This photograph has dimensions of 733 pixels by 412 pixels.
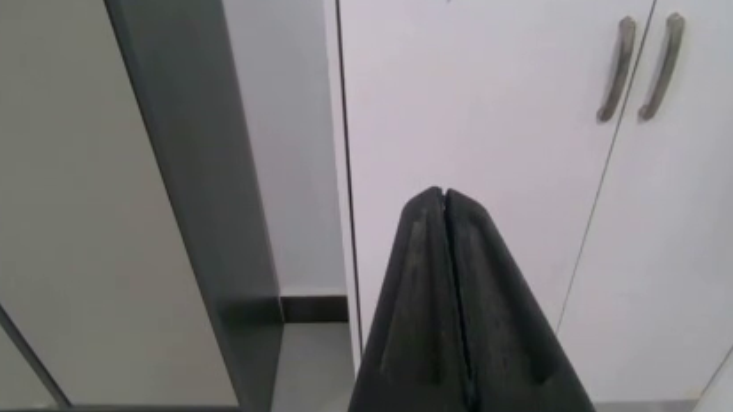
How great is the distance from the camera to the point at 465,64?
48.6cm

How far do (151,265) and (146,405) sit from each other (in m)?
0.30

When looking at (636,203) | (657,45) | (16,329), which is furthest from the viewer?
(16,329)

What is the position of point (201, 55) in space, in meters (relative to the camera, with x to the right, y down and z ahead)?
(-0.182, -0.164, 0.658)

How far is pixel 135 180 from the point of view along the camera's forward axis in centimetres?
57.2

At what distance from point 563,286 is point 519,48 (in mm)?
309

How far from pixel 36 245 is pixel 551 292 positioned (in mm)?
569

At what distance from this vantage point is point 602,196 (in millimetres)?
574

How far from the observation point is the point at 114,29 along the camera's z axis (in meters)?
0.48

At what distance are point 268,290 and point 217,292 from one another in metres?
0.29

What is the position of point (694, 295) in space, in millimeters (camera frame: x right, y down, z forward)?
(387, 106, 666)

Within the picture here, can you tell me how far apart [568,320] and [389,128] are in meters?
0.35

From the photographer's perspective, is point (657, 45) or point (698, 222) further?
point (698, 222)

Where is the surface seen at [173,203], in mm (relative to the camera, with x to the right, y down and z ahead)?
(-193, -2, 591)

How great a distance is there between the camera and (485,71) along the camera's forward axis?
1.611 ft

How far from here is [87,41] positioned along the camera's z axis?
483 millimetres

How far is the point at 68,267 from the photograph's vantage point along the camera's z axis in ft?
2.14

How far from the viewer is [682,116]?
0.51m

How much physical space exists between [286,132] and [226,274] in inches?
9.27

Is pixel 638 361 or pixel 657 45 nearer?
pixel 657 45

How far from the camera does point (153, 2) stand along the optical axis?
529 millimetres

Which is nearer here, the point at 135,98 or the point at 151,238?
the point at 135,98

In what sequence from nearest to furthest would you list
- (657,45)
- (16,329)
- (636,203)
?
(657,45) → (636,203) → (16,329)
